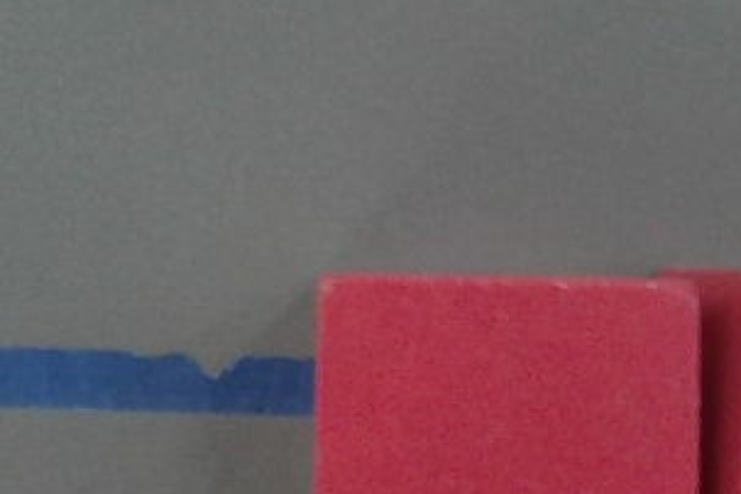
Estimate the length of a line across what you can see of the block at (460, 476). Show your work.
Actual size ≈ 5.0 cm
Edge pixels: (316, 476), (695, 476)
Size in pixels = 695 - 316 = 379 px
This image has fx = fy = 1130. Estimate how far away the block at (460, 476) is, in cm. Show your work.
Distance = focal length · actual size / size in pixels = 1130 · 5.0 / 379 = 14.9 cm
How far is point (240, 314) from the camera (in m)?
0.19
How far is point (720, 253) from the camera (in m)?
0.20
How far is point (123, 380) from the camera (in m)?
0.19
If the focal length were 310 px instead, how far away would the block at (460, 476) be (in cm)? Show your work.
Distance = focal length · actual size / size in pixels = 310 · 5.0 / 379 = 4.1 cm
